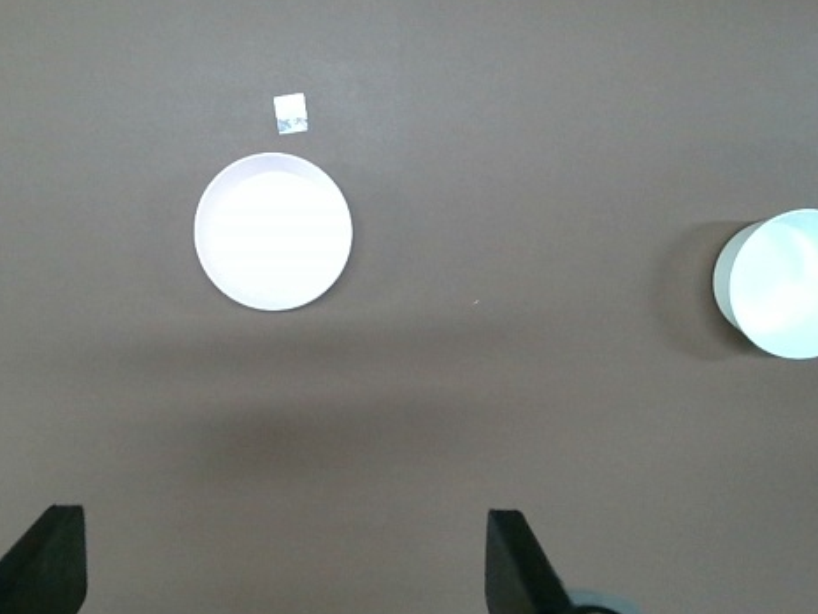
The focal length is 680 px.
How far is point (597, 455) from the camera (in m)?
0.582
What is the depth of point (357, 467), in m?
0.580
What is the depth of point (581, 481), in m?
0.585
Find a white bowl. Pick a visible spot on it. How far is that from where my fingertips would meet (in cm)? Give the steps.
Where the fingertips would meet: at (289, 522), depth ≈ 16.4 cm
White bowl: at (797, 285), depth ≈ 56.0 cm
Ahead = object depth − fingertip depth = 56.0 − 16.4 = 39.6 cm
Right of the fingertips ≈ 39.7 cm
Down from the fingertips ≈ -4.6 cm
Straight-line distance = √(ahead² + right² + down²) = √(39.6² + 39.7² + (-4.6)²) = 56.3 cm
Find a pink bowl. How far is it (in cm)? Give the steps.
Pixel: (274, 232)
Edges: (193, 232), (351, 232)
Apparent size = 351 − 193 = 158 px
Actual size ≈ 12.8 cm
Distance from the camera = focal length × actual size ÷ apparent size = 680 × 12.8 ÷ 158 = 55.1 cm
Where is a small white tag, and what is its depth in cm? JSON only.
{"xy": [290, 111], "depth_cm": 54.5}
